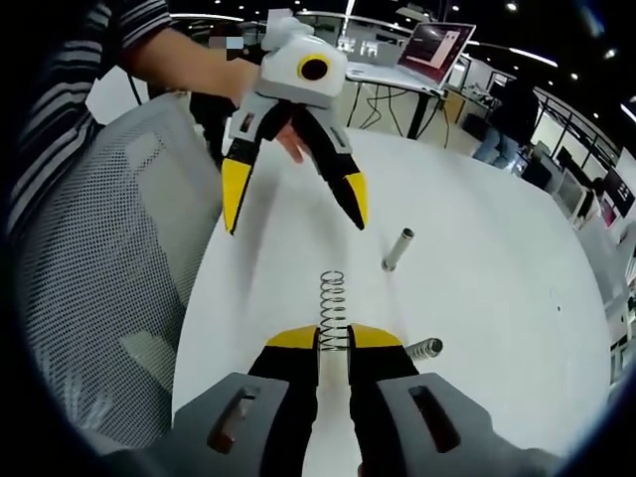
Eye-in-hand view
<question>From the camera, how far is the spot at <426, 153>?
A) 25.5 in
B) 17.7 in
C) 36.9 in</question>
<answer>B</answer>
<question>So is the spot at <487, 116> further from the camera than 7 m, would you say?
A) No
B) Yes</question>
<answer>A</answer>
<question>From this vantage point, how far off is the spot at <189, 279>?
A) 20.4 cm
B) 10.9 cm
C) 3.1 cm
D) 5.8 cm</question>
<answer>A</answer>
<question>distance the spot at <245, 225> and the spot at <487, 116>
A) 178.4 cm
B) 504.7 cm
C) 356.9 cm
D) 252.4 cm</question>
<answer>B</answer>
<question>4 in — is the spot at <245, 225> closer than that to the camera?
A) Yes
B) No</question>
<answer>B</answer>
